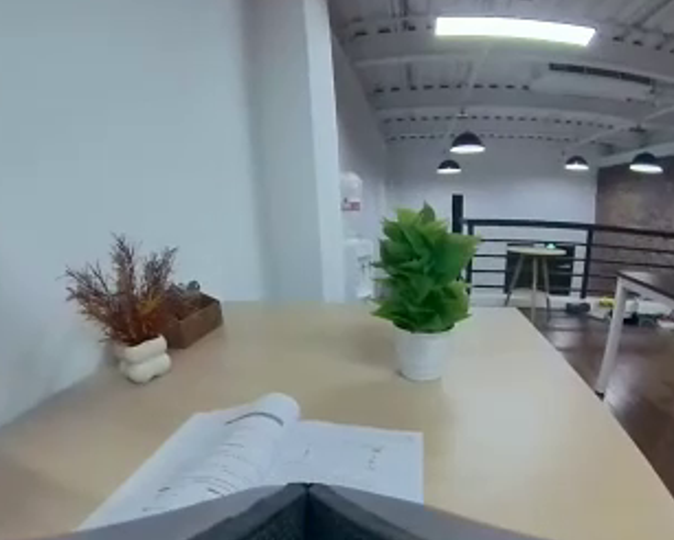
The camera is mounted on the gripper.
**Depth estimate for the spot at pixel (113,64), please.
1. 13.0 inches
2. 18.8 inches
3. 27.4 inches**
3

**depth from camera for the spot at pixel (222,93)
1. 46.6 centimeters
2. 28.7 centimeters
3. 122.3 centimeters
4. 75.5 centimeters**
3

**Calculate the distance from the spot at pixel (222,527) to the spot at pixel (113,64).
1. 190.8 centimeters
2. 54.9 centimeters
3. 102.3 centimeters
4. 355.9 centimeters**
3

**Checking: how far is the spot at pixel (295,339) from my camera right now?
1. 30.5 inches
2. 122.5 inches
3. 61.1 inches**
1

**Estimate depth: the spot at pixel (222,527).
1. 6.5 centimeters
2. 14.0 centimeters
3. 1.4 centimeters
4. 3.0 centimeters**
1

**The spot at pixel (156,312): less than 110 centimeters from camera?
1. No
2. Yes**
2

